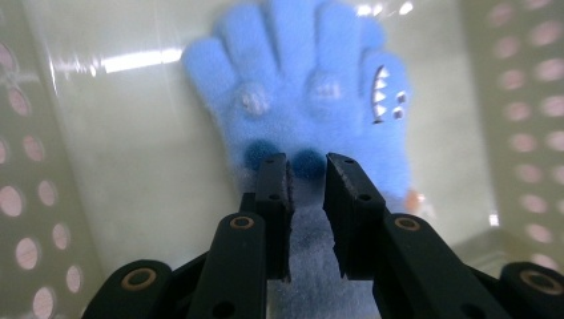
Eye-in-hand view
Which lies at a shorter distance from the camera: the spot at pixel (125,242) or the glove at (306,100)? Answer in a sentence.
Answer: Between the spot at pixel (125,242) and the glove at (306,100), the lens is nearest to the glove at (306,100).
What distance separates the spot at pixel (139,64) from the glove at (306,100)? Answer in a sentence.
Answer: The distance from the spot at pixel (139,64) to the glove at (306,100) is 3.0 in.
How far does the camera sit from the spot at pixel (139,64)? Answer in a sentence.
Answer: From where the picture was taken, the spot at pixel (139,64) is about 4.8 in away.
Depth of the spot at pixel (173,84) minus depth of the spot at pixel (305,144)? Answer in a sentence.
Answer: The depth offset of the spot at pixel (173,84) relative to the spot at pixel (305,144) is 1.2 in.
